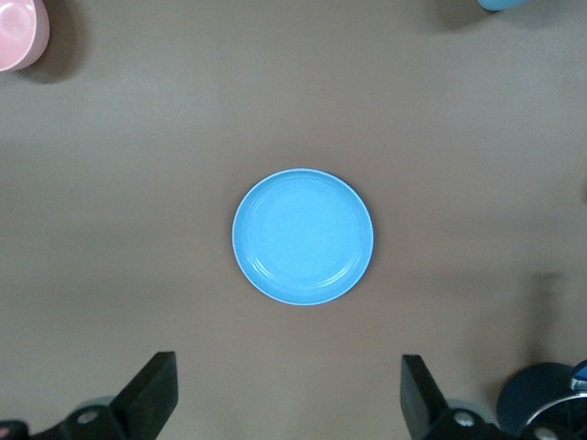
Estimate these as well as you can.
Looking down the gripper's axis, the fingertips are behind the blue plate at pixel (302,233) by 39.4 centimeters.
